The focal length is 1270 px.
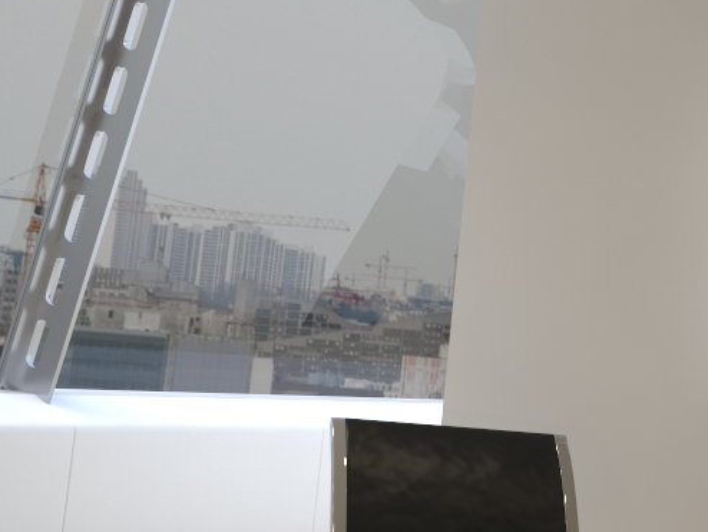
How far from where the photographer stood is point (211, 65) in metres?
6.11

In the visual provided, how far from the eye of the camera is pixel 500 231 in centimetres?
374

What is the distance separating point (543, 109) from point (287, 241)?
10.8 ft

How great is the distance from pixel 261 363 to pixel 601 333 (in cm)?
368

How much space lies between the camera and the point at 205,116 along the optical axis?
619cm

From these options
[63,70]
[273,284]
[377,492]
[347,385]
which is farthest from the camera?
[347,385]

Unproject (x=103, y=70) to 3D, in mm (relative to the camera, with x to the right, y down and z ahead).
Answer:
(-1098, -862, 5686)

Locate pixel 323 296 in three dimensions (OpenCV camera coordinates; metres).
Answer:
(-0.17, 0.17, 7.18)

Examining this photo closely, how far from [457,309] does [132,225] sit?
2.71m

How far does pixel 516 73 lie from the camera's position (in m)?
3.76

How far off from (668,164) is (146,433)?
3165 mm

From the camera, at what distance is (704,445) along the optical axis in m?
3.39

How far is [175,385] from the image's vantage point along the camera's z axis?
6649 mm

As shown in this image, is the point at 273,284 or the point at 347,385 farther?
the point at 347,385

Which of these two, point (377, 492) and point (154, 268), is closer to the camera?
point (377, 492)

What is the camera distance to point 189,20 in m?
5.94

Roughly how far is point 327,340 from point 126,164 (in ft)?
6.11

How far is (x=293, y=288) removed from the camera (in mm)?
6999

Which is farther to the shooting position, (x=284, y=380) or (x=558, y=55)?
(x=284, y=380)

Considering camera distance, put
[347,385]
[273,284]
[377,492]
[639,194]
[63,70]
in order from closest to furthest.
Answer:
[377,492]
[639,194]
[63,70]
[273,284]
[347,385]

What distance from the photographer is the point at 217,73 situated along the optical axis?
615 centimetres

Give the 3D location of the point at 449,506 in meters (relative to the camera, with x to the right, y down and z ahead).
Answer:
(0.23, 0.59, 3.13)

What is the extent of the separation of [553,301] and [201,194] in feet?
9.97
